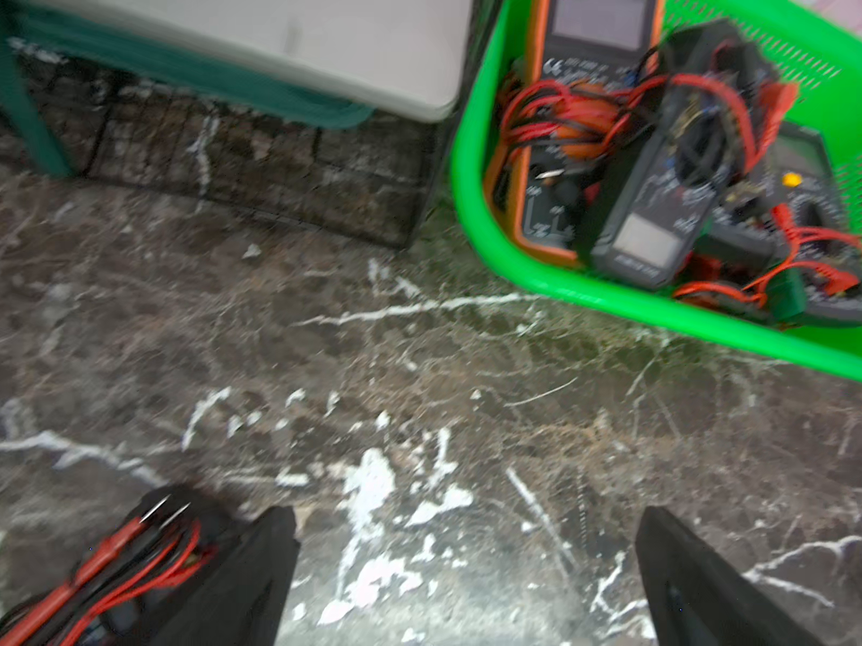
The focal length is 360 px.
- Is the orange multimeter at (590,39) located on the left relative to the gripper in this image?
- no
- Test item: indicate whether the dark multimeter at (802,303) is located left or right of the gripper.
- right
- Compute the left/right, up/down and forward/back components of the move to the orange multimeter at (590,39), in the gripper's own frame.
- right 7.5 centimetres, up 13.2 centimetres, forward 20.2 centimetres
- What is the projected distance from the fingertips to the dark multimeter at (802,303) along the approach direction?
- approx. 16.7 centimetres
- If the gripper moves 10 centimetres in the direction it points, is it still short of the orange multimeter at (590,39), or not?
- yes
